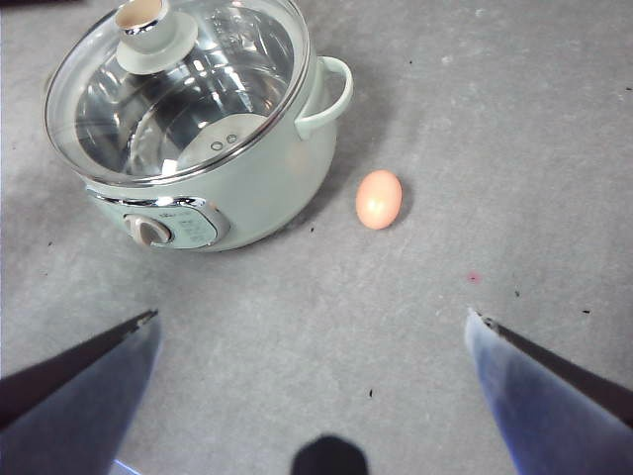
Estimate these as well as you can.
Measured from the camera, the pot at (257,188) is 36.4 centimetres away.
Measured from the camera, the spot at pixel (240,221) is 38.4 centimetres away.
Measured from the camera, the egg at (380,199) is 40.4 centimetres away.
